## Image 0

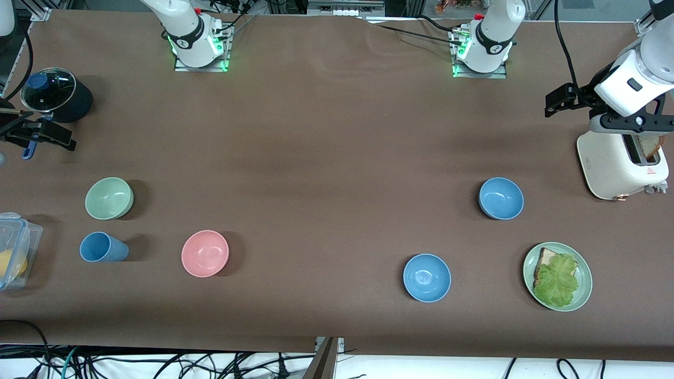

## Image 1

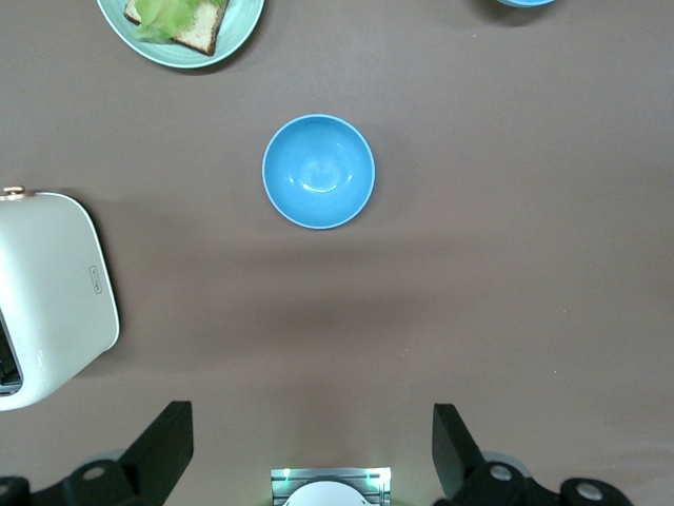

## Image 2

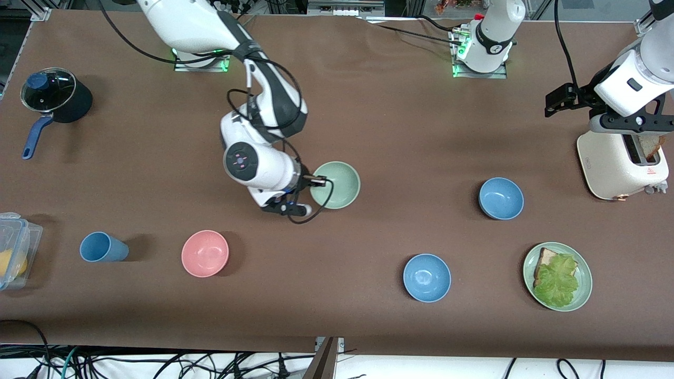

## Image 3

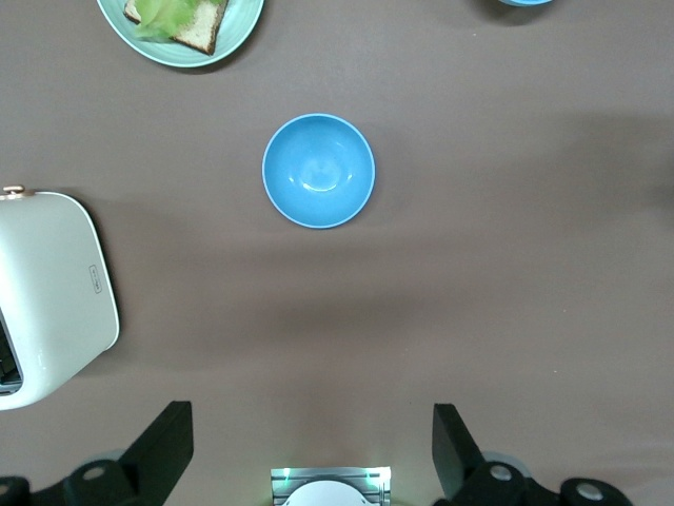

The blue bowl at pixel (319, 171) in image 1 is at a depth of 528 mm.
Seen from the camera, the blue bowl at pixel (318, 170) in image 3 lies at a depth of 527 mm.
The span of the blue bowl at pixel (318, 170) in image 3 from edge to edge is 136 mm.
